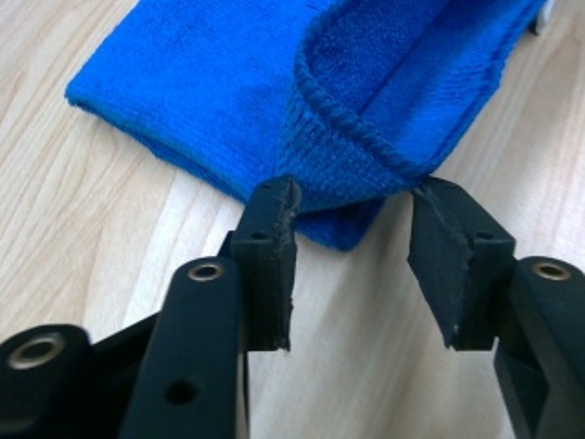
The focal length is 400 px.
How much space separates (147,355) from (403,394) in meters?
0.08

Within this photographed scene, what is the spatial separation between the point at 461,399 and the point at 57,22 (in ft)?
0.83

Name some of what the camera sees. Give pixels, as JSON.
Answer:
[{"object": "cloth", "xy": [306, 83]}]

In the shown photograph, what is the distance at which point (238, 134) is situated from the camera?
0.14 metres

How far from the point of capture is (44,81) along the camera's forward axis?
20.1 centimetres

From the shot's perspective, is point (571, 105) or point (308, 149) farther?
point (571, 105)

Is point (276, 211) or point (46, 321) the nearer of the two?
point (276, 211)

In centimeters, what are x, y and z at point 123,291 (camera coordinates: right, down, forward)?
(-5.9, 2.5, 14.5)

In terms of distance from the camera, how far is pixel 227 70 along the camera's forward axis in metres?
0.15

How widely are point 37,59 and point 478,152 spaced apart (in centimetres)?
21.4

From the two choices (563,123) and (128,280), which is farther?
(128,280)

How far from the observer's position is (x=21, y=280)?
15.9 cm

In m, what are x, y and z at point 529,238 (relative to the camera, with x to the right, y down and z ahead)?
(0.072, 0.006, 0.114)

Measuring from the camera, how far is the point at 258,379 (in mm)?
120

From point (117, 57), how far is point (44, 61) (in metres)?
0.07

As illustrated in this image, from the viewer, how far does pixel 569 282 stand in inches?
2.52

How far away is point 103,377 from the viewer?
0.220 feet

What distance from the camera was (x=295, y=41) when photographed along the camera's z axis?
0.15 m
